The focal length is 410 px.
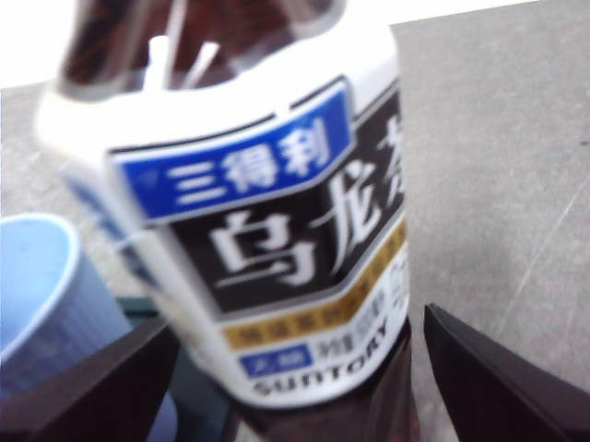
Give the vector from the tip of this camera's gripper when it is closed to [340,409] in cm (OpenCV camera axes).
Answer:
(0.8, 1.4, -2.7)

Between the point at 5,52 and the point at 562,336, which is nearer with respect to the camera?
the point at 562,336

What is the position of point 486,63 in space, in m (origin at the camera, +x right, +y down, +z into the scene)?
(0.179, -0.152, 0.406)

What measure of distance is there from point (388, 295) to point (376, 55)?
0.284 feet

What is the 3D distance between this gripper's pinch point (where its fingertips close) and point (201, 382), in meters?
0.115

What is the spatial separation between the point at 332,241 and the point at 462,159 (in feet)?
0.884

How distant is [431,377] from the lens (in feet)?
0.637

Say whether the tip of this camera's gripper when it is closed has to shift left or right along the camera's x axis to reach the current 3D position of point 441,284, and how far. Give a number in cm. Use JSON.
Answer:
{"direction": "right", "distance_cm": 7.6}

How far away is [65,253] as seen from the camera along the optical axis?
0.502 feet

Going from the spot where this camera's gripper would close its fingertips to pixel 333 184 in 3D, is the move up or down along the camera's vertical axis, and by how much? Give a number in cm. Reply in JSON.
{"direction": "up", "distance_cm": 3.5}

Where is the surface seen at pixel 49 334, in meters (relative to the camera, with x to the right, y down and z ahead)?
(-0.077, 0.035, 0.126)

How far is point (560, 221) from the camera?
0.244 m

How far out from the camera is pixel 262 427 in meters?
0.101

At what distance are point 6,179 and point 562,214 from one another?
1.685 feet

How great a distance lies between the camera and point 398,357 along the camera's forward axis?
105mm

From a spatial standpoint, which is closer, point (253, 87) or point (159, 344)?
point (253, 87)

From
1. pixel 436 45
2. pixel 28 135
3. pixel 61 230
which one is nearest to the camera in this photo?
pixel 61 230

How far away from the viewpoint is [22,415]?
7.1cm

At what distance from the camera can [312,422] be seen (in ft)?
0.322

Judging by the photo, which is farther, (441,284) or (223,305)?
(441,284)

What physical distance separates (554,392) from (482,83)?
36.2cm

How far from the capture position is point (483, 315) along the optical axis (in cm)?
21.1

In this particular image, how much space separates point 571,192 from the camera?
25.9 centimetres

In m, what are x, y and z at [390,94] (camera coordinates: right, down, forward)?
(0.025, -0.035, 0.117)

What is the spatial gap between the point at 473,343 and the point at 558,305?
0.463 ft

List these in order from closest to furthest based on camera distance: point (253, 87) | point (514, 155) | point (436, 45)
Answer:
point (253, 87) → point (514, 155) → point (436, 45)

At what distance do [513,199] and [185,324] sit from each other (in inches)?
9.70
